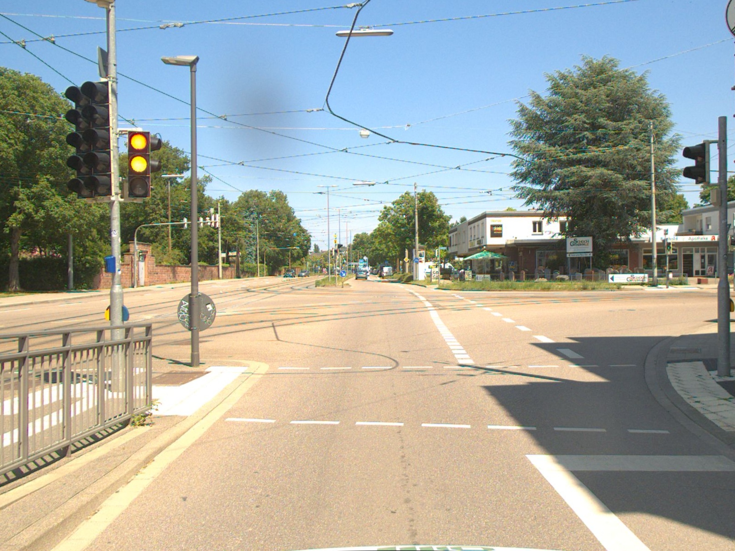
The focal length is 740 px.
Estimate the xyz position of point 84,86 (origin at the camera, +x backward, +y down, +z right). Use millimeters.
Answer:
(-9010, -2156, -3383)

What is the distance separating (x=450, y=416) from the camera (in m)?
8.02

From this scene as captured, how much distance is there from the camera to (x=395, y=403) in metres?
8.77

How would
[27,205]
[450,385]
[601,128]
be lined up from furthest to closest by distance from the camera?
[601,128] → [27,205] → [450,385]

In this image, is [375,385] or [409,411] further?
[375,385]

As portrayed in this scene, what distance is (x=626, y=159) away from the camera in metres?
57.8

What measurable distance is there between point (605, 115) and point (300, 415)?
195 ft

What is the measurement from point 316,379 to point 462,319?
12.1 m

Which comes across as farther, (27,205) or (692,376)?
(27,205)

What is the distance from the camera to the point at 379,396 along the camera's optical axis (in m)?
9.12

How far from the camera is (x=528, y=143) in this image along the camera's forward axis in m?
61.4

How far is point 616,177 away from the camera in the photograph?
57523 millimetres

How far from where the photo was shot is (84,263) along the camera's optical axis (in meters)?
56.6

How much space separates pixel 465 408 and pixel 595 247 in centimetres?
5804

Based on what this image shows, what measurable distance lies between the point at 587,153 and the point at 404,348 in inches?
1945

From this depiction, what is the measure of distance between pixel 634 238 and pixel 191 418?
2684 inches

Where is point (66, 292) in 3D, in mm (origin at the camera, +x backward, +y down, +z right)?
(-53526, 1118, -21319)

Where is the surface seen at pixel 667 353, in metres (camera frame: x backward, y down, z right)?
(-12.93, 1.31, 5.30)

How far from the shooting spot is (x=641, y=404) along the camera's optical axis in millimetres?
8445

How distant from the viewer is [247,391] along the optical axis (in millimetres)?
9607

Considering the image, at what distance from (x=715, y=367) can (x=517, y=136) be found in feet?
184

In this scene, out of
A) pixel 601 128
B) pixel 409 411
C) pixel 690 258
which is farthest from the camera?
pixel 690 258

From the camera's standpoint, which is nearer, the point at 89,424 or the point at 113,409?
the point at 89,424
